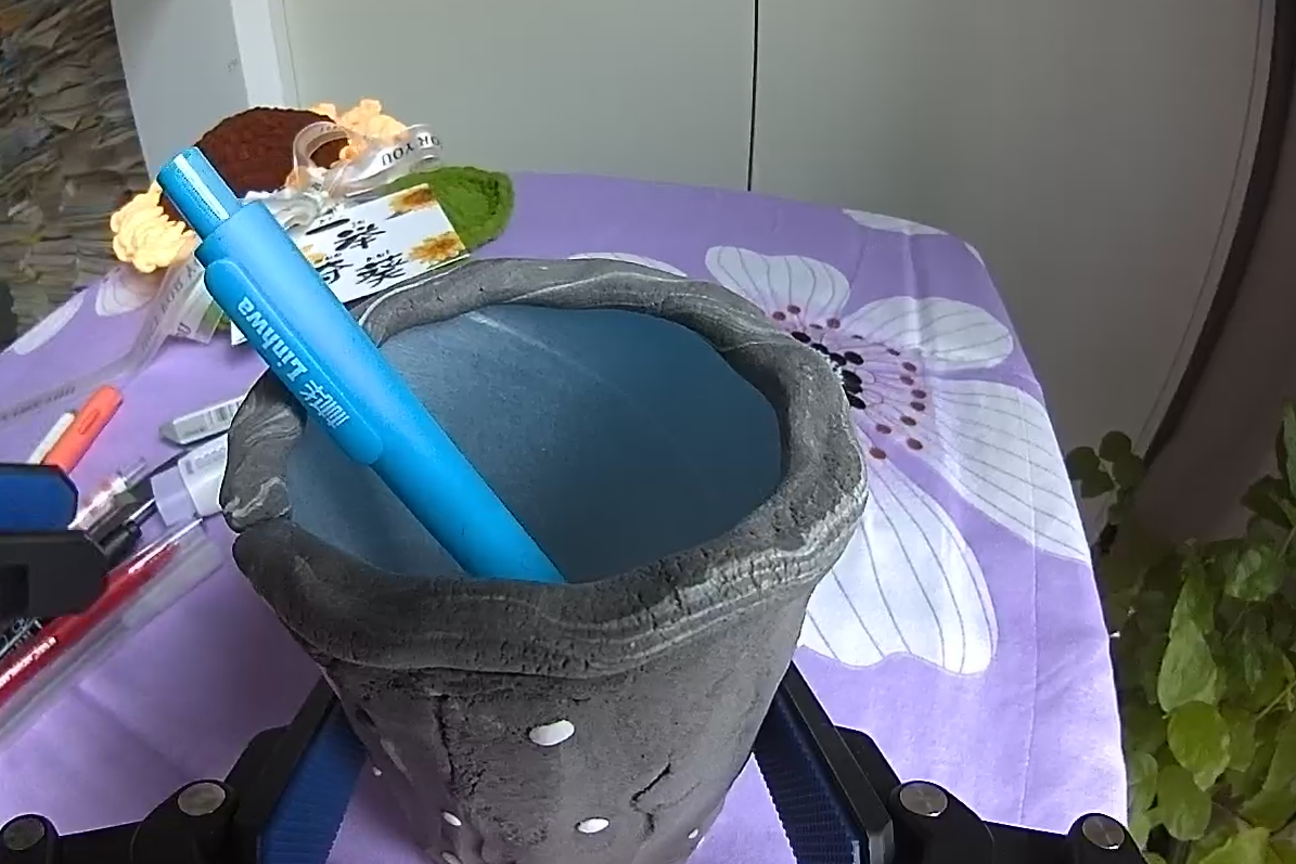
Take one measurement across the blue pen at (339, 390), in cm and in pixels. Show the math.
Real size ≈ 1.0 cm
Endpoints: (310, 414), (382, 357)
Size in pixels = √((382 - 310)² + (414 - 357)²) = 92 px
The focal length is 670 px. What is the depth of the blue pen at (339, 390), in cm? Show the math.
Depth = focal length · real size / size in pixels = 670 · 1.0 / 92 = 7.3 cm
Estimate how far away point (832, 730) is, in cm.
8.7
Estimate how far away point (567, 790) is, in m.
0.070
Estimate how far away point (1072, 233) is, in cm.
48.6
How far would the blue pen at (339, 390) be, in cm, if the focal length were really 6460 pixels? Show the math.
Depth = focal length · real size / size in pixels = 6460 · 1.0 / 92 = 70.2 cm
